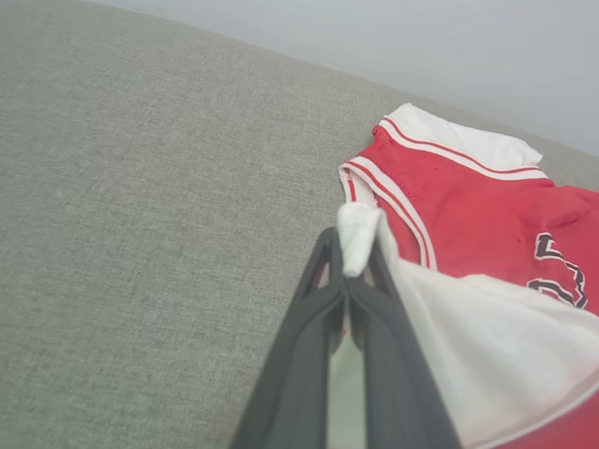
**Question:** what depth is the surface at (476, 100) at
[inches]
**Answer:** about 23.6 inches

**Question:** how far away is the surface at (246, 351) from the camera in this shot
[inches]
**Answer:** about 7.8 inches

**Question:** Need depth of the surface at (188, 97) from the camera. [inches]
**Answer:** about 12.5 inches

